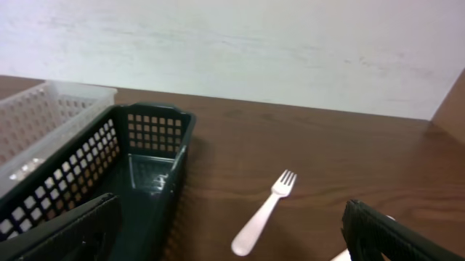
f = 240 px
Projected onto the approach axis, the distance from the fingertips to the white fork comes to 4.7 inches.
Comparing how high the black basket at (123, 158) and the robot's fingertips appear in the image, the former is higher.
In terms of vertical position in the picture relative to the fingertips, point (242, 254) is further down.
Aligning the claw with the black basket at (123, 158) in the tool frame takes 6.6 inches left and 4.8 inches down.
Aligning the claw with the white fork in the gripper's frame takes 0.6 inches right and 6.2 inches down.
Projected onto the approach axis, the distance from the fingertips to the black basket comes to 9.5 inches.
